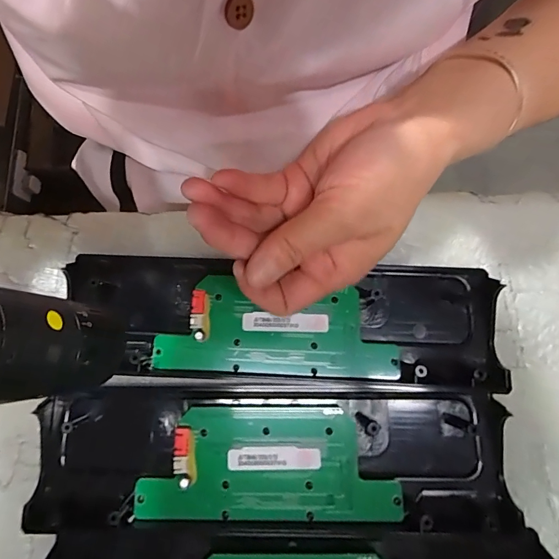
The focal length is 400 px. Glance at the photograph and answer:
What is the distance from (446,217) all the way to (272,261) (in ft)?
0.46

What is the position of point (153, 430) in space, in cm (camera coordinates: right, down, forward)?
(-7.2, 8.4, 23.3)

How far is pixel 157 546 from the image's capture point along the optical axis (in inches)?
8.83

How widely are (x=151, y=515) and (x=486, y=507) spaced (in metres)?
0.17

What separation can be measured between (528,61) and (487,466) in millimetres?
219

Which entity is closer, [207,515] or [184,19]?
[184,19]

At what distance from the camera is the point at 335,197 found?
0.17m

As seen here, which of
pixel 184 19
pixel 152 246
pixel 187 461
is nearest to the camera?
pixel 184 19

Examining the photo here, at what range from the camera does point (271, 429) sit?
0.23 m

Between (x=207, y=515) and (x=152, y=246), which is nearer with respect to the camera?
(x=207, y=515)

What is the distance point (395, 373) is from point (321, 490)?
7.3 cm

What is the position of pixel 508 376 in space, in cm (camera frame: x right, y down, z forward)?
(12.0, 5.0, 23.1)

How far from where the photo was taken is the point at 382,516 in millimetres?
227

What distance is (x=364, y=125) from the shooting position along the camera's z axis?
195mm

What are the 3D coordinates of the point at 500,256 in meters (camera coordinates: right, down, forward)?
(0.133, -0.016, 0.256)

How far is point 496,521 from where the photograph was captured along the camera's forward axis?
22.9cm

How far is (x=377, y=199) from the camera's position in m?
0.18

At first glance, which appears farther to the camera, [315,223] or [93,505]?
[93,505]

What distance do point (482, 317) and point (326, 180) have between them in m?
0.13

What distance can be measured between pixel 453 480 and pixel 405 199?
156 mm

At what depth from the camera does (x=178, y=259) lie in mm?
247

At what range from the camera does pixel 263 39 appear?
145mm

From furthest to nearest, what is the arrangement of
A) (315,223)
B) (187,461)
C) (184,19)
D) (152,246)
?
(152,246) > (187,461) > (315,223) > (184,19)
